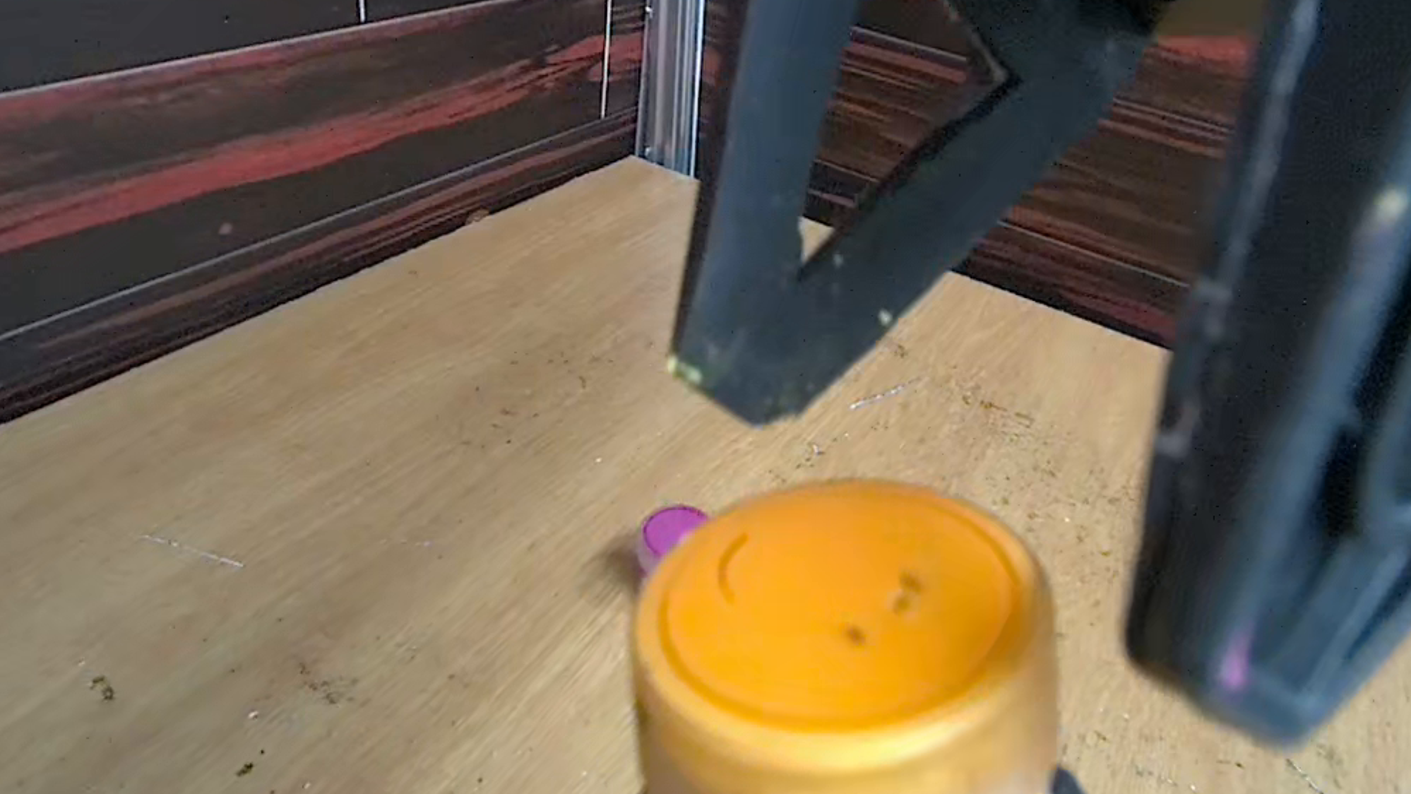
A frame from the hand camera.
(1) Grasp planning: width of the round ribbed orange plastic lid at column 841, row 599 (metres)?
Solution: About 0.029 m, judging by the image.
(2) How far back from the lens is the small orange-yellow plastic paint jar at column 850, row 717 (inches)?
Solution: Around 2.5 in.
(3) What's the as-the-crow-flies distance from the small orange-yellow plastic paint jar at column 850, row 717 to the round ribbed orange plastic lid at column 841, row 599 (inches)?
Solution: Close to 0.4 in.
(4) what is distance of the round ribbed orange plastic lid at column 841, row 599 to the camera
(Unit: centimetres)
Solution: The round ribbed orange plastic lid at column 841, row 599 sits about 7.3 cm away.
